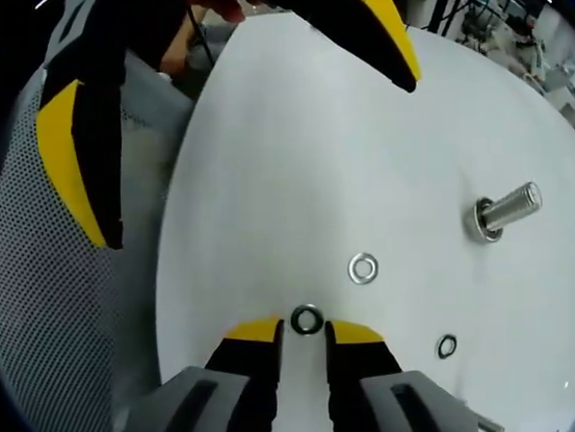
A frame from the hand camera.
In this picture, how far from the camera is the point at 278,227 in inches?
approx. 5.5 inches
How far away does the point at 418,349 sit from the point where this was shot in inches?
approx. 4.2 inches
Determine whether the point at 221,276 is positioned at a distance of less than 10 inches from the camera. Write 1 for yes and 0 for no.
1
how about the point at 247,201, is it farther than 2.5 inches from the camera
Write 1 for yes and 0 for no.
1
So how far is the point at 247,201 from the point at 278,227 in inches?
approx. 1.1 inches
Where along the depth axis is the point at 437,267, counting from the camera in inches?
approx. 4.8 inches
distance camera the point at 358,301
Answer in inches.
approx. 4.7 inches
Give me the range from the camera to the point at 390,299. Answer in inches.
approx. 4.7 inches
